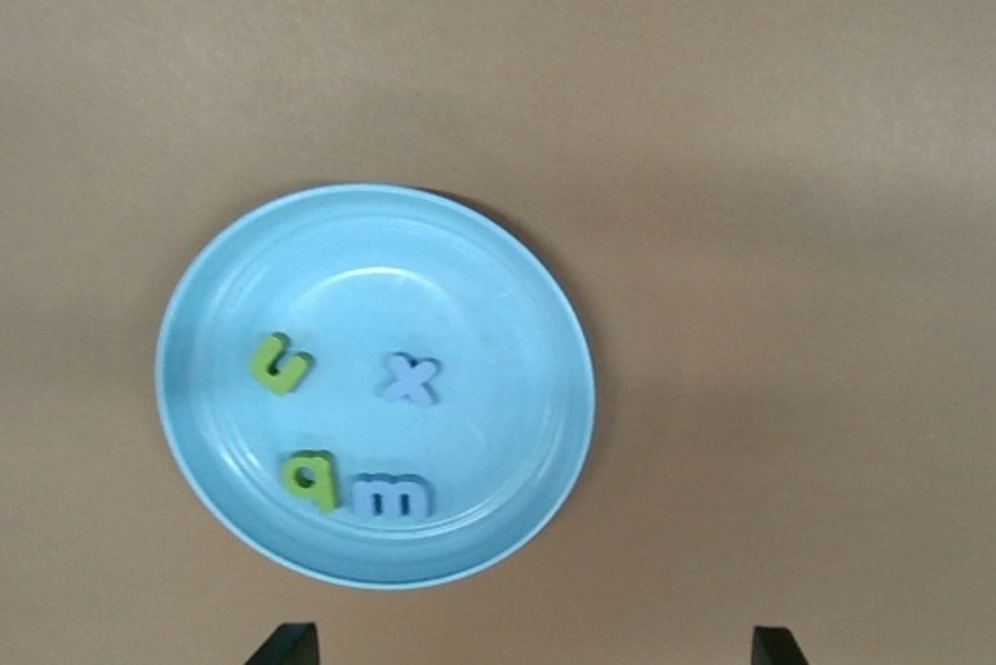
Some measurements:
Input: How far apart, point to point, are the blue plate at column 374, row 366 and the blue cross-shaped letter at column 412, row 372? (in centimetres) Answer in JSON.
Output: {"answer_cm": 2.0}
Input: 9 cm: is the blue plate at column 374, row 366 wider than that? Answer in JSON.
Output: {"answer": true}
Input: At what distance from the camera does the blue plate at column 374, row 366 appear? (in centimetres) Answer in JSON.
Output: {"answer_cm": 36.0}
